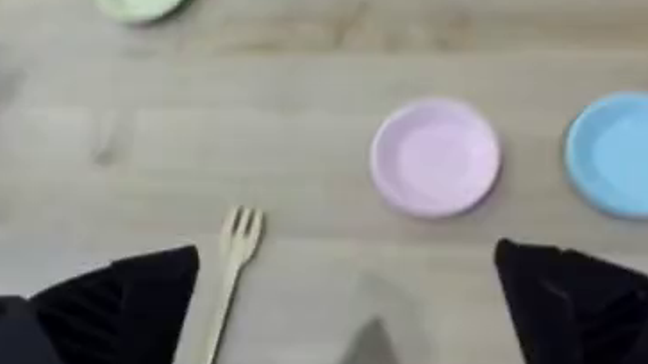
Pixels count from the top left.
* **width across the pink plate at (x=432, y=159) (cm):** 8
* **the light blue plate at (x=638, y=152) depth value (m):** 0.39
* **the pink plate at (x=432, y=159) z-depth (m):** 0.41
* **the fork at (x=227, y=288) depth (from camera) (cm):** 41
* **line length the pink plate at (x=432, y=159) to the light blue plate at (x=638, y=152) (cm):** 12
